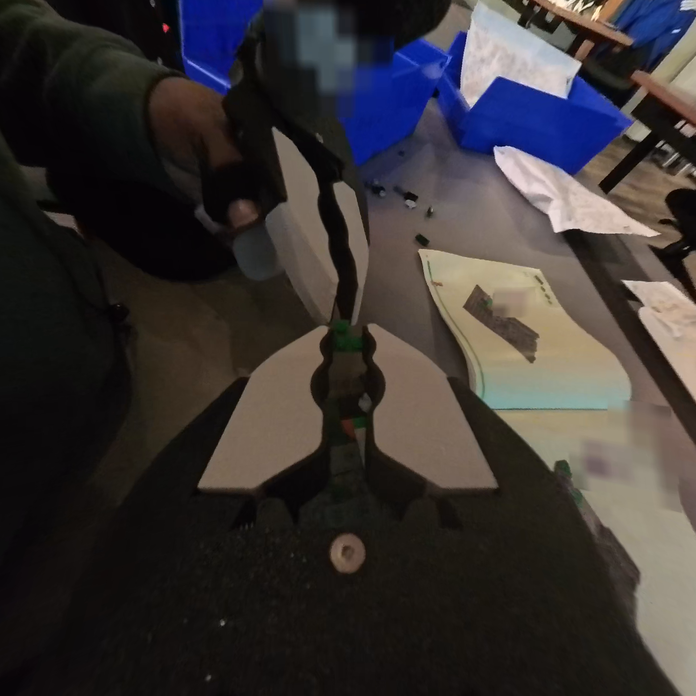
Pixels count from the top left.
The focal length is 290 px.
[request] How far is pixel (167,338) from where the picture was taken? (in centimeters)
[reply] 20.9 centimeters
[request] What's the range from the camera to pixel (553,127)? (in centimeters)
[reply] 49.5 centimeters
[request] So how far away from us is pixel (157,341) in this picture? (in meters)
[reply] 0.206 meters
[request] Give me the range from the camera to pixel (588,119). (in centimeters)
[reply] 48.5 centimeters
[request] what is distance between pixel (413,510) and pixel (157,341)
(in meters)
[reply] 0.212 meters
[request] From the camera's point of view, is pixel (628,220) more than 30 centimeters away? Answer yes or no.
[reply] yes
